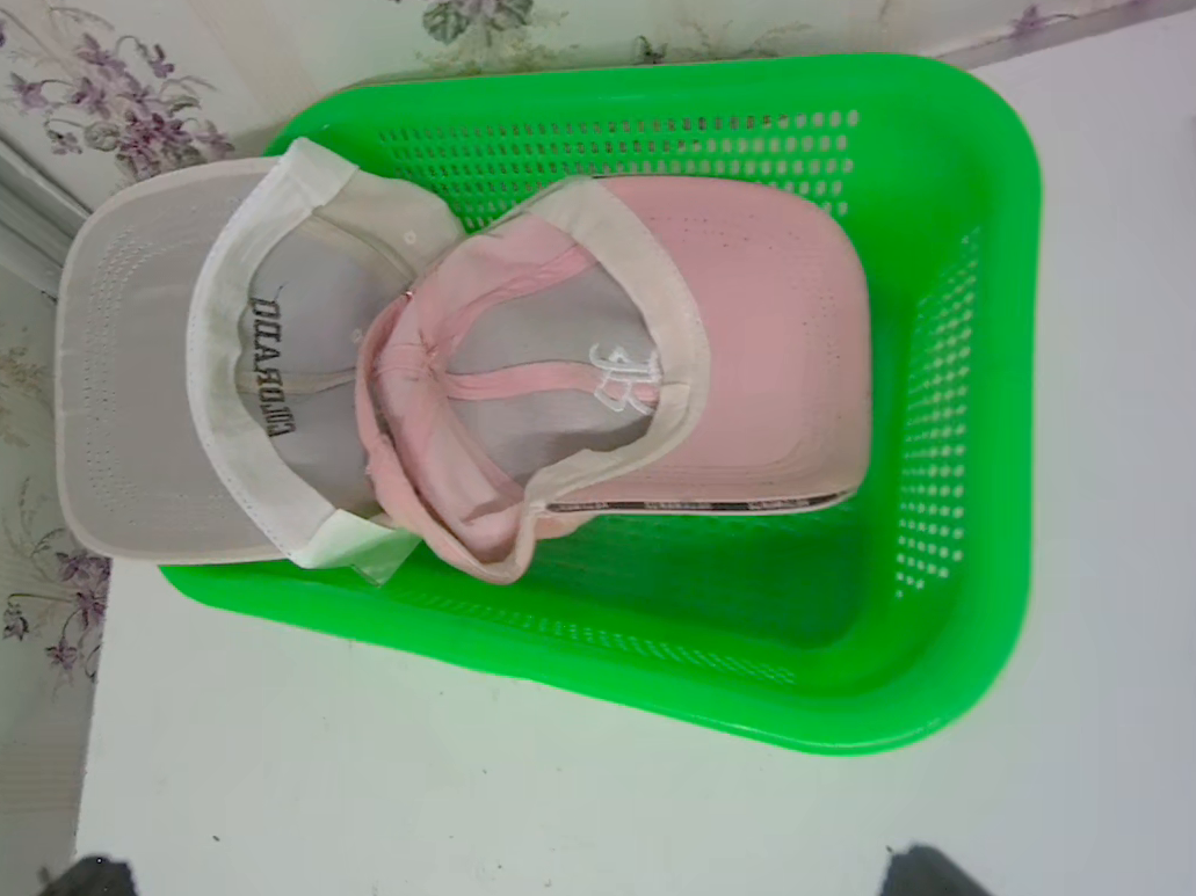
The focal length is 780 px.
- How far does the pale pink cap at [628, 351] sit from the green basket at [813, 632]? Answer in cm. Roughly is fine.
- roughly 16 cm
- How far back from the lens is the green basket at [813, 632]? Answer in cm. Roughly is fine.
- roughly 35 cm
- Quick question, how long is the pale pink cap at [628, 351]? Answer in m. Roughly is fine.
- roughly 0.25 m
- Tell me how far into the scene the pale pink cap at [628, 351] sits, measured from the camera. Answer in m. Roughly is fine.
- roughly 0.41 m
